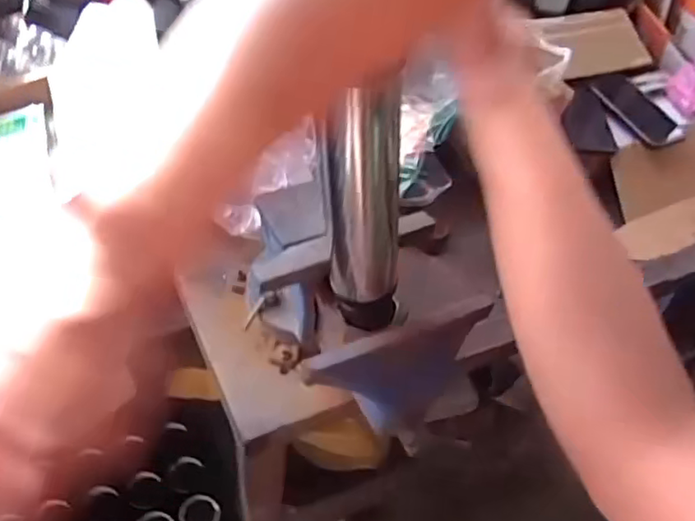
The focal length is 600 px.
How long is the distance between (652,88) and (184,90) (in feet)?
2.63

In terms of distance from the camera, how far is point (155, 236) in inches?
8.42

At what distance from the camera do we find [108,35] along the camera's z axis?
946 millimetres

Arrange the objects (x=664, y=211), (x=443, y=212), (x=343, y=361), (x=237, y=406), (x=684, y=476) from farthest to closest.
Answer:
(x=664, y=211) → (x=443, y=212) → (x=237, y=406) → (x=343, y=361) → (x=684, y=476)

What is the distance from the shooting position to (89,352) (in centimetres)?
19.6

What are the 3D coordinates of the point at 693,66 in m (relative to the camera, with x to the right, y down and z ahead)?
(0.612, -0.341, 1.145)

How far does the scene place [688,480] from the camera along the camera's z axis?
262 millimetres

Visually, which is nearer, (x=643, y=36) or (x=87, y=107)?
(x=87, y=107)

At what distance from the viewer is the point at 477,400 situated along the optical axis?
1.44 m

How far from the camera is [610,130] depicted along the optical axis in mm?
1028

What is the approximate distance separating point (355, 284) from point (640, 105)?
75.7cm

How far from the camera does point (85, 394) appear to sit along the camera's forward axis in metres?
0.19

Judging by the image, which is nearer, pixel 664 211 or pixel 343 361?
pixel 343 361

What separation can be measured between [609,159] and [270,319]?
1.937 feet

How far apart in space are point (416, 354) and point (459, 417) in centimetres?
94.2

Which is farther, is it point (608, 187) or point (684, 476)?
point (608, 187)

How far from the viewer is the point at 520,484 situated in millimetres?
1345

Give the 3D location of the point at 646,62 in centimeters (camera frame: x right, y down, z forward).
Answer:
(52.5, -34.8, 113.3)

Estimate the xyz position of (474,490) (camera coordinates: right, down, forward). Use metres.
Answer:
(0.286, 0.523, 1.345)

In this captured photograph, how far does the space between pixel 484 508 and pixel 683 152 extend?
0.82 m

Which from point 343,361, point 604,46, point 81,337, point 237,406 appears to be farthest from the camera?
point 604,46

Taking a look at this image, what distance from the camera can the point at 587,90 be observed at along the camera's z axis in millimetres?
1070

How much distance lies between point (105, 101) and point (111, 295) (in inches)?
32.58
